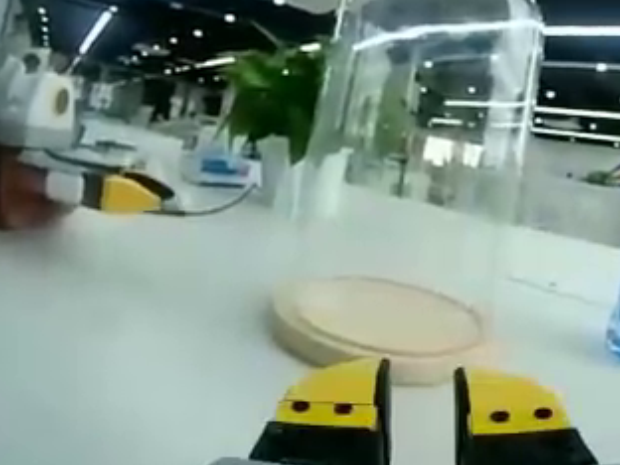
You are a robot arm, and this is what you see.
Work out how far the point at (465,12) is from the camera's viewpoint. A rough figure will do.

0.21 meters

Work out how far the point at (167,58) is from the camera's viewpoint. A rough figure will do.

4.85 meters

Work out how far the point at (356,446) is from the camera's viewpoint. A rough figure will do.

0.08 meters

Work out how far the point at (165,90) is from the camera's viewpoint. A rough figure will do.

4.90 meters

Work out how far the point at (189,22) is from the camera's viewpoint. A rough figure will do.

4.76 meters

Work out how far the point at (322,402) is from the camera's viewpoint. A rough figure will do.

0.09 meters

